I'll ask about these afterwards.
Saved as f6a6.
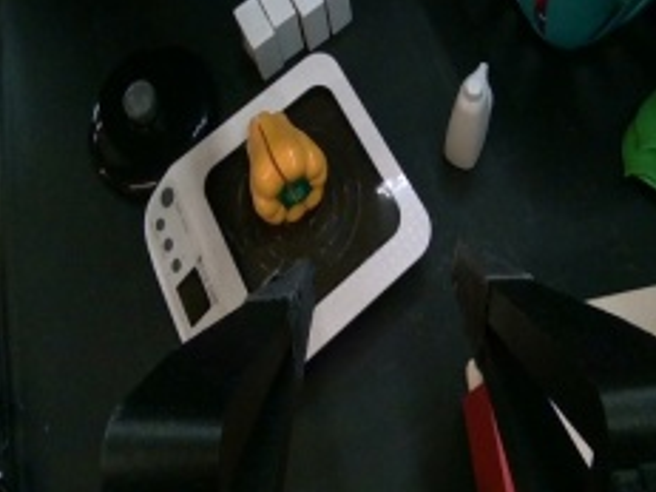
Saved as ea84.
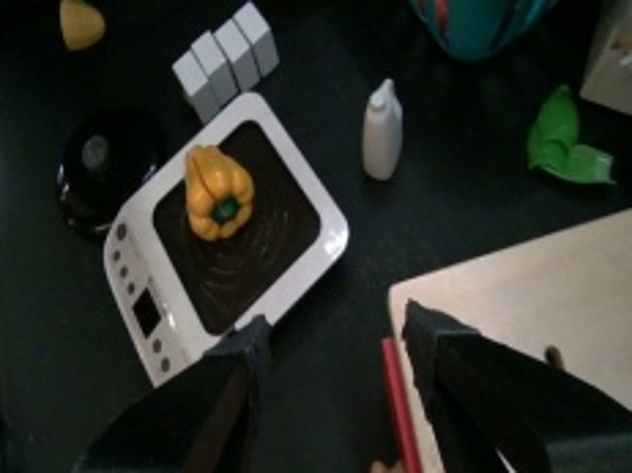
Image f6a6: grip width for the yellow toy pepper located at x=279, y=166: 5.0 centimeters
